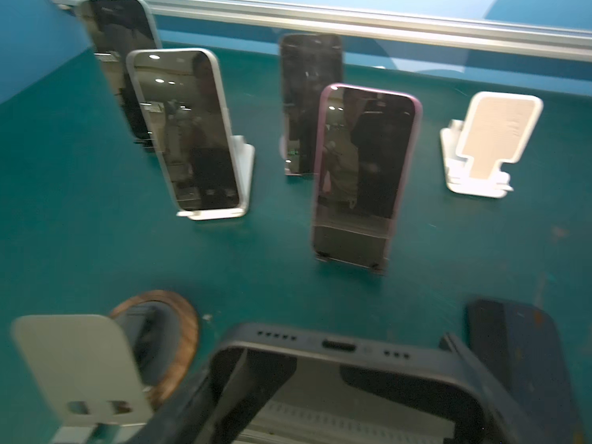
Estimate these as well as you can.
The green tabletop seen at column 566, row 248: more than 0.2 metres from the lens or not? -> yes
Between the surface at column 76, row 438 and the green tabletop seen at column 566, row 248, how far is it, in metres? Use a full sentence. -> The 3D distance between the green tabletop seen at column 566, row 248 and the surface at column 76, row 438 comes to 0.456 metres.
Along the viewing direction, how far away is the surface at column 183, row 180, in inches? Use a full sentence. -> The surface at column 183, row 180 lies at roughly 11.6 inches from the camera.
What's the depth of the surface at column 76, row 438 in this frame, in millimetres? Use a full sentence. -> In camera coordinates, the surface at column 76, row 438 has a depth of 227 millimetres.
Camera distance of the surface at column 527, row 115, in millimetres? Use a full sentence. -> The range from the camera to the surface at column 527, row 115 is 236 millimetres.
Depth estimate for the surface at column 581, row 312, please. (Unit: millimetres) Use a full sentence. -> Relative to the camera, the surface at column 581, row 312 sits at a depth of 221 millimetres.
